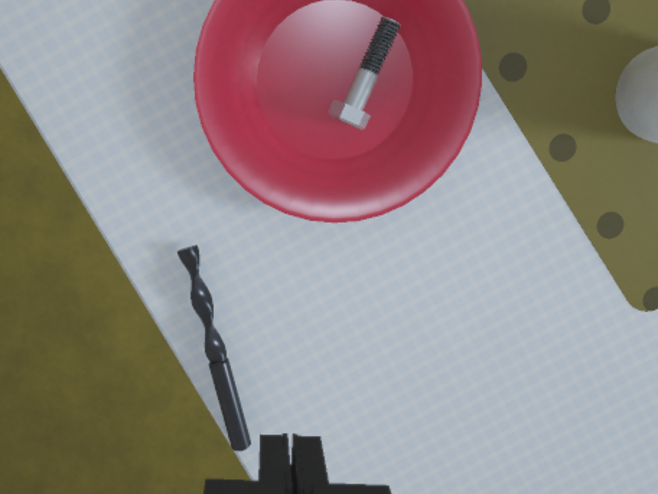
> Sideways move to line up with the bolt @ <365, 77>, please. Roughly is fine.
right 2 inches
> Sideways move to line up with the surface at <465, 439>, please. Roughly is fine.
right 5 inches
> Sideways move to line up with the surface at <449, 146>, please. Roughly is fine.
right 4 inches
> Which direction, left or right, aligns the end effector with the drill bit @ <217, 354>?
left
